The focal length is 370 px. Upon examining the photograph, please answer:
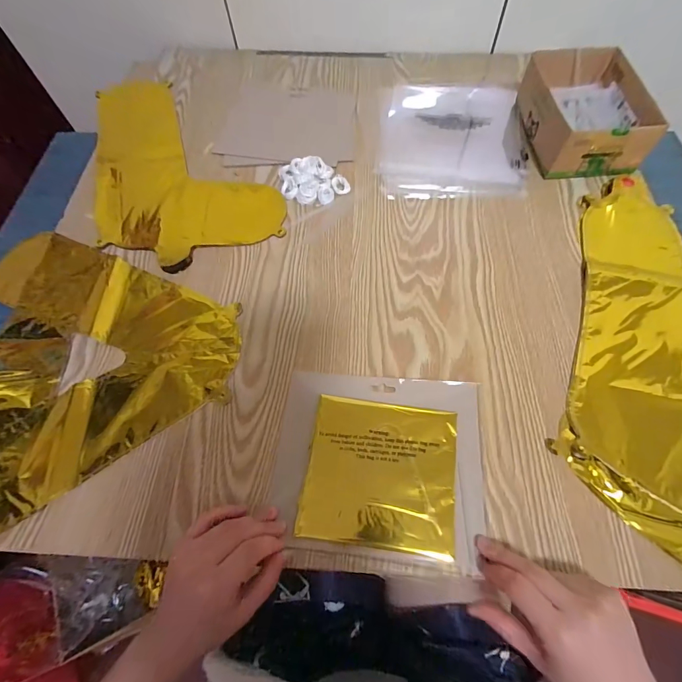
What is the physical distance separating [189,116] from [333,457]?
1.951 ft

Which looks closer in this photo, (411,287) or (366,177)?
(411,287)

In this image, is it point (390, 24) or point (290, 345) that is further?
point (390, 24)

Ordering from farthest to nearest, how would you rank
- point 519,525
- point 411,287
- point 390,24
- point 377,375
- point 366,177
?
point 390,24, point 366,177, point 411,287, point 377,375, point 519,525

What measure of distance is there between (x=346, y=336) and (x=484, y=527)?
0.23m

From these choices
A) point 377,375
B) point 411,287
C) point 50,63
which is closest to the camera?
point 377,375

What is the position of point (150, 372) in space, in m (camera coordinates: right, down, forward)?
(-0.205, 0.034, 0.403)

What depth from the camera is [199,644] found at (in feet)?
0.87

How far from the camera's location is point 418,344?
41.1 centimetres

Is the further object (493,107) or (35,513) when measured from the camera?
(493,107)

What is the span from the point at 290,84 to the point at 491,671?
870 mm

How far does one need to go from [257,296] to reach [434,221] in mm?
250

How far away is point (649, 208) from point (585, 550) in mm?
431

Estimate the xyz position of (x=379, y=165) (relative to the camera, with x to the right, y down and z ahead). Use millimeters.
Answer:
(56, -254, 538)

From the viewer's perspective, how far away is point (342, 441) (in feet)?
1.17

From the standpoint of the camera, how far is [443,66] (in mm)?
677

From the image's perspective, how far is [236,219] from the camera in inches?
19.65

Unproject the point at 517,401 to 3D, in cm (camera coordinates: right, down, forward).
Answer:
(18.0, 6.2, 37.8)

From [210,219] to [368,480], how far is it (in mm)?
389

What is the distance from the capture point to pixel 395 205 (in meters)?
0.50

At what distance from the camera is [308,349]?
411mm

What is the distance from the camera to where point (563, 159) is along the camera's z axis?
48.5 centimetres

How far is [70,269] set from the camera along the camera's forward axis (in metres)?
0.46
